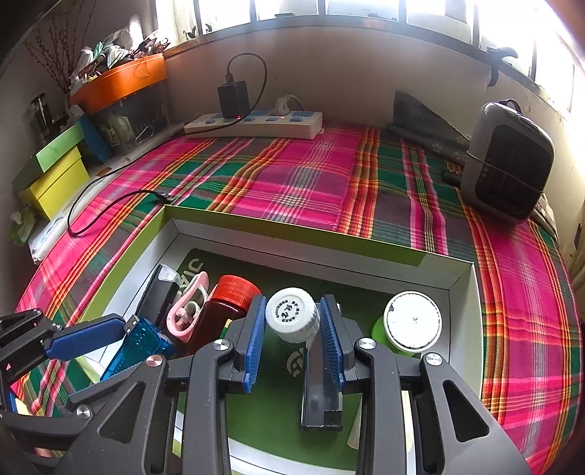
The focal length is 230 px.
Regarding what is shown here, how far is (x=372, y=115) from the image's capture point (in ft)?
1.127

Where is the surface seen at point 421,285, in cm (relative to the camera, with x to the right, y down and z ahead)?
(9.2, 2.9, 13.9)

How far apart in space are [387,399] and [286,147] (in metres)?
0.313

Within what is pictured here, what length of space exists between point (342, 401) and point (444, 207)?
220 mm

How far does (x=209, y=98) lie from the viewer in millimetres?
416

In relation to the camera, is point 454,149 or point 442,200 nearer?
point 442,200

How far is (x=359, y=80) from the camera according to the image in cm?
30.4

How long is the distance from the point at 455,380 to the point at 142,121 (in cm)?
63.9

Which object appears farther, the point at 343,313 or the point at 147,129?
the point at 147,129

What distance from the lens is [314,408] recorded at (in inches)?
3.60

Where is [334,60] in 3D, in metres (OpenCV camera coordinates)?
(0.076, -0.325, 0.291)

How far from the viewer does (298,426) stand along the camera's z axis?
9.3 cm

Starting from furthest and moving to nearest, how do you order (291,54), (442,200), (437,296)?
(291,54)
(442,200)
(437,296)

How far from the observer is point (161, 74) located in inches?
13.99

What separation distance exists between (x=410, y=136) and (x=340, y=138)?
0.413ft

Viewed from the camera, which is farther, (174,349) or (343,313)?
(343,313)

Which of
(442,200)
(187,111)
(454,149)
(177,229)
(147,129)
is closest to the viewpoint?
(177,229)

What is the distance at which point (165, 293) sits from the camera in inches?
5.11

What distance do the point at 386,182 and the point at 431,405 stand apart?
231 millimetres

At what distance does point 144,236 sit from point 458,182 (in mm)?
357

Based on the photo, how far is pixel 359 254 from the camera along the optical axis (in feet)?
0.454

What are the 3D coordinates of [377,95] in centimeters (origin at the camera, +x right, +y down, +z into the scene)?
(15.1, -26.5, 31.1)

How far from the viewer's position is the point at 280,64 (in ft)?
1.063
